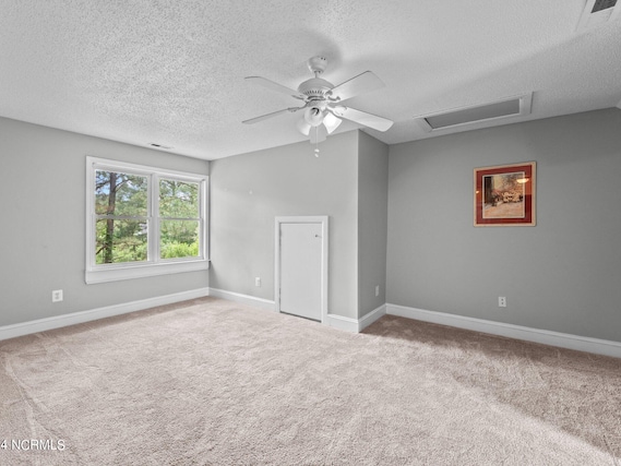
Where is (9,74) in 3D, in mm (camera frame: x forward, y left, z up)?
(2323, 2364, 1244)

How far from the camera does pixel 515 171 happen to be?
326 centimetres

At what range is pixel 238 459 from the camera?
1588 millimetres

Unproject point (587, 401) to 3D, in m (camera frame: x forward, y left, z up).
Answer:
(2.06, -2.02, -1.23)

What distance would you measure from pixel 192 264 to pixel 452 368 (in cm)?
418

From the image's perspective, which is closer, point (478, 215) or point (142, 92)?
point (142, 92)

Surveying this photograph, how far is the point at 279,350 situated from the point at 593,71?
3555 mm

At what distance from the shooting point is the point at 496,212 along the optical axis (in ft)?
11.1

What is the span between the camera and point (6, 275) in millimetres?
3257

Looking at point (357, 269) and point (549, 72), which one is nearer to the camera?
point (549, 72)

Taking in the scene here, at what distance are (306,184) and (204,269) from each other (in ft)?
8.40

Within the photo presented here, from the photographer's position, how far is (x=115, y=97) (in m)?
2.71

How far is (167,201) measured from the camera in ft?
15.7

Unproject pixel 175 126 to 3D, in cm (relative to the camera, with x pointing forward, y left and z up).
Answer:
(345, 159, 126)

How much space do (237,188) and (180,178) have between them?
39.1 inches

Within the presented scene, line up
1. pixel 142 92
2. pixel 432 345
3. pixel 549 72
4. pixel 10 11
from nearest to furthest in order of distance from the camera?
pixel 10 11 < pixel 549 72 < pixel 142 92 < pixel 432 345

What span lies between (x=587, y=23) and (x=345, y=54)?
4.64 feet

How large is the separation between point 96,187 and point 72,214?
504mm

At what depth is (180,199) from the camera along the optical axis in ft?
16.4

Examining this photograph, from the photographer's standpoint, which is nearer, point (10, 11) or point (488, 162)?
point (10, 11)

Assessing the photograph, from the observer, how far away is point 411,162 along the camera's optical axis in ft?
13.0

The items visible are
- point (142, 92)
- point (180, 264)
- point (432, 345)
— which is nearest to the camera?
point (142, 92)

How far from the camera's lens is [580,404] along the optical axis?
2027 millimetres
